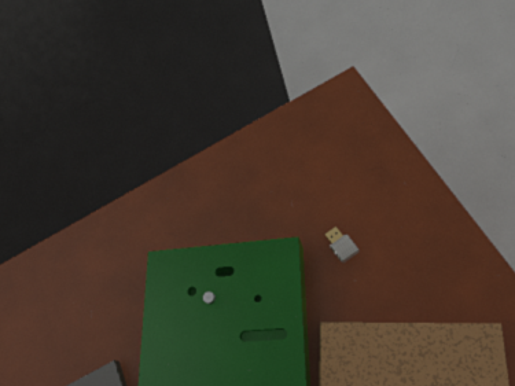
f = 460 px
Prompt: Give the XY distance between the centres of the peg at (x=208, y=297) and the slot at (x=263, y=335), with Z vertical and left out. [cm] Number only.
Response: 6

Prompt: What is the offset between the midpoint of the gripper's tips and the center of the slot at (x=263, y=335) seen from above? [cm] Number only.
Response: 9

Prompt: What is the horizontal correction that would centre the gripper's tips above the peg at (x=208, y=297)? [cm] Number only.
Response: 14

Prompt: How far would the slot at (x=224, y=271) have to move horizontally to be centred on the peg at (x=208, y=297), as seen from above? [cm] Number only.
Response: 3

